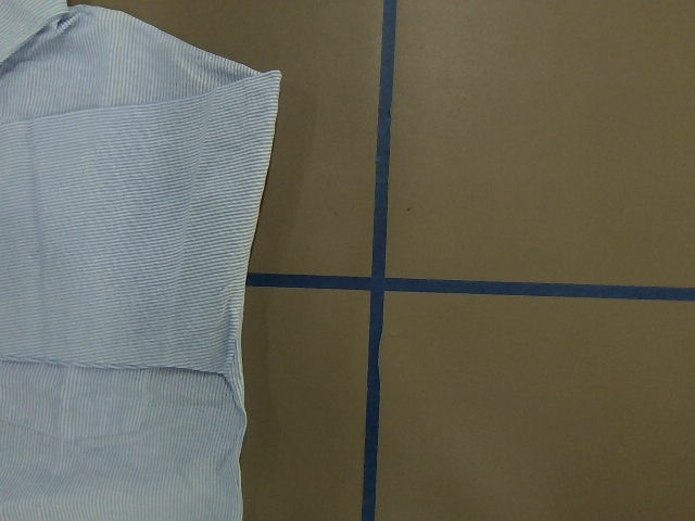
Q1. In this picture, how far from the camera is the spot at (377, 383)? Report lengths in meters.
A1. Its depth is about 0.377 meters.

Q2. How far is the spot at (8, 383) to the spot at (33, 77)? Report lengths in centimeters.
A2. Best guess: 23.3 centimeters.

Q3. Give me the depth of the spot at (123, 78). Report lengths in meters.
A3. The depth is 0.383 meters.

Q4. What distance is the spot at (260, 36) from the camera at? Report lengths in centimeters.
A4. I'd estimate 38.6 centimeters.

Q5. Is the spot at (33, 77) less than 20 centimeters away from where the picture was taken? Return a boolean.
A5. false

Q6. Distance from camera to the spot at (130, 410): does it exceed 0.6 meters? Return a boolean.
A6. false

